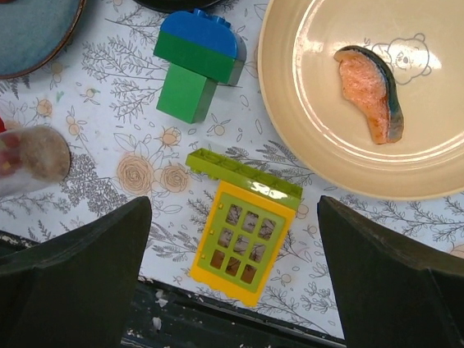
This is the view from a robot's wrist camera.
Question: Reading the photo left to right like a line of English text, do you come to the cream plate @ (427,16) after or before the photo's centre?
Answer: After

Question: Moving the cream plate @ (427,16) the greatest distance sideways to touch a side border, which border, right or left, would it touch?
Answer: Left

